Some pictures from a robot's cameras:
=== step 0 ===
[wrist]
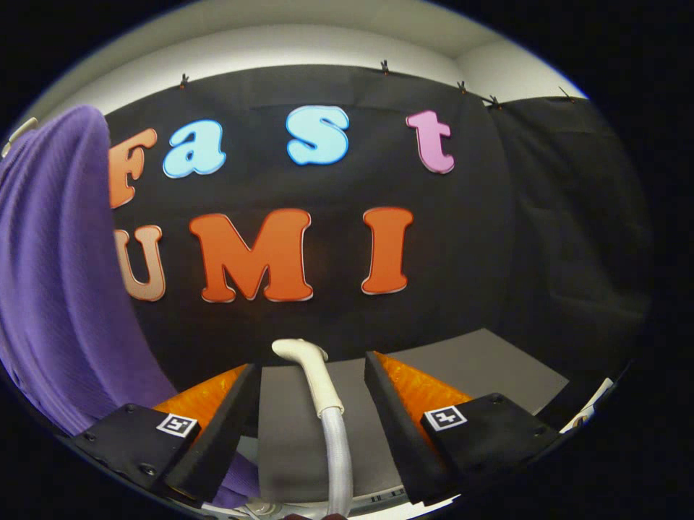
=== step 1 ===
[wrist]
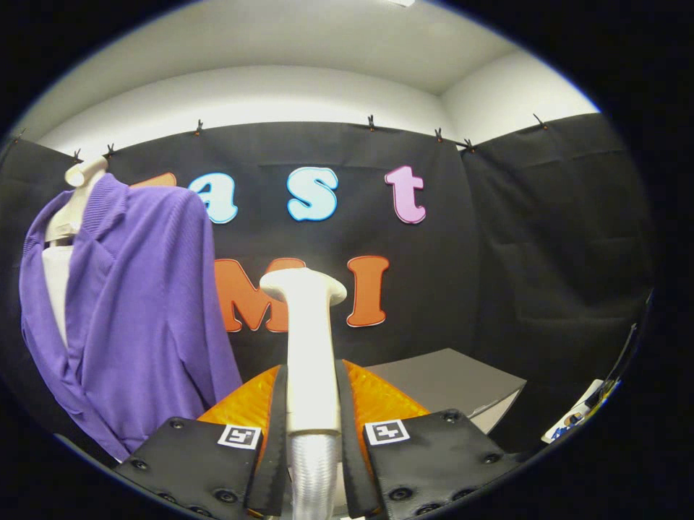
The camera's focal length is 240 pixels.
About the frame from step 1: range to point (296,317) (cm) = 15
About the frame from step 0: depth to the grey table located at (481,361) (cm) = 40
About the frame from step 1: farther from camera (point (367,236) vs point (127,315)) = point (367,236)
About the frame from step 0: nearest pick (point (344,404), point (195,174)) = point (344,404)
